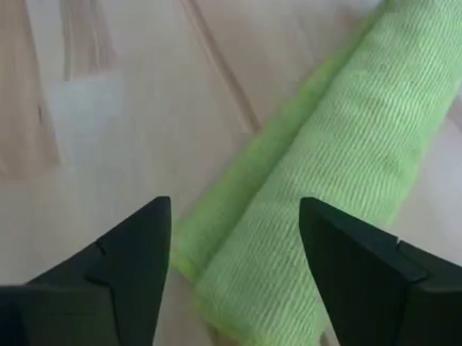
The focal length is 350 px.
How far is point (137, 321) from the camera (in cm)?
7.1
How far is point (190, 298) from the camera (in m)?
0.160
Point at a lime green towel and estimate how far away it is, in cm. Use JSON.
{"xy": [345, 162], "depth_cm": 15.2}
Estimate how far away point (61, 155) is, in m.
0.187
